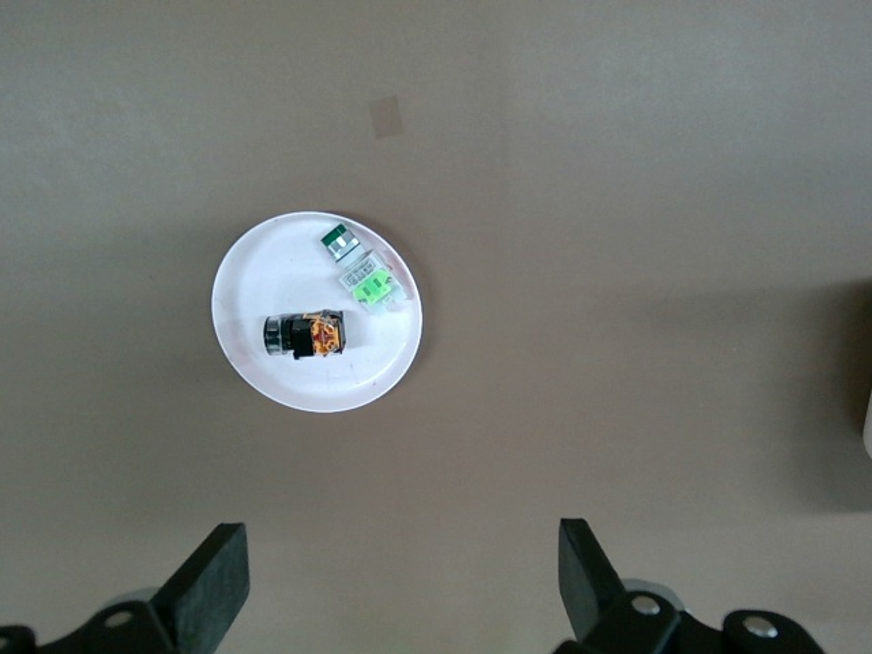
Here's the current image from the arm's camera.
* **the white plate at (277, 271) real width (cm):** 18.6
* **lens-to-white plate at (277, 271) distance (cm):** 47.1
